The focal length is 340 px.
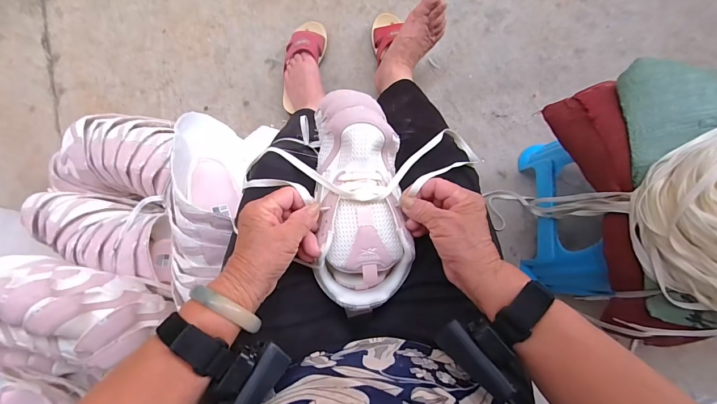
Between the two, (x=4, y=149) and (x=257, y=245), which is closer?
(x=257, y=245)

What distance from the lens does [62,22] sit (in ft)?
2.72

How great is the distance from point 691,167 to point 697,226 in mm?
65

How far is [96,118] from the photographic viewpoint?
0.65 m

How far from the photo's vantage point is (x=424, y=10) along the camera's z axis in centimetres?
64.2

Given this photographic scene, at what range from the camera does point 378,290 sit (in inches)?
14.55

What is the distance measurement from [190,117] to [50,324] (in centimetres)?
33.5

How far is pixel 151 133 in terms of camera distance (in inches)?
25.17

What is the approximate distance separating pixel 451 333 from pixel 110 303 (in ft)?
1.60

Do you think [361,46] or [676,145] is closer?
[676,145]

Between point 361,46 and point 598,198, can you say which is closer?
point 598,198

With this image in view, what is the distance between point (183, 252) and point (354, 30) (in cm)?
62.9

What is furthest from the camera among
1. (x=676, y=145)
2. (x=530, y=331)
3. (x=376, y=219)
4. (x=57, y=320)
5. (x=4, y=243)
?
(x=4, y=243)

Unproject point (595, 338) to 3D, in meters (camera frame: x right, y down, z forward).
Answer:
(0.177, 0.102, 0.254)

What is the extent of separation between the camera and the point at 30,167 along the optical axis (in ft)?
2.56

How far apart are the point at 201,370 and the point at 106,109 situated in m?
0.79

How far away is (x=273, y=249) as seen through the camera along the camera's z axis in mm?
296

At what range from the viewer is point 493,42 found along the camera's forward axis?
80.2cm

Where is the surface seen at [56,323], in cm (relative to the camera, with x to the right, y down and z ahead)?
(-40.2, 16.2, 45.3)

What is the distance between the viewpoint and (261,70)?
0.80 meters

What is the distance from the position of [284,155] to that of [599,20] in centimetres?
84.3

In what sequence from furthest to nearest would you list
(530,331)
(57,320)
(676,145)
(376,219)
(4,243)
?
(4,243), (57,320), (676,145), (376,219), (530,331)

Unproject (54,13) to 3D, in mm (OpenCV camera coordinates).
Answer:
(-745, -461, 834)
